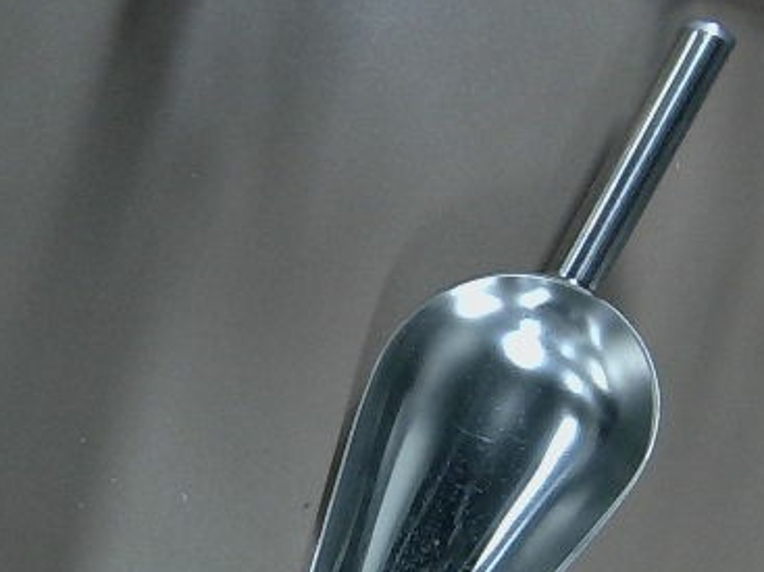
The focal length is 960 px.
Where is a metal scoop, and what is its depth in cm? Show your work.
Location: (504, 419)
Edges: (474, 279), (657, 424)
Apparent size = sqrt((657 - 474)^2 + (424 - 279)^2) = 233 px
Actual size: about 7.8 cm
Depth = focal length * actual size / apparent size = 960 * 7.8 / 233 = 32.1 cm
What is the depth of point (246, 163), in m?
0.358
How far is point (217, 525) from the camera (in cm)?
35.9
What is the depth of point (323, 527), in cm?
34.0
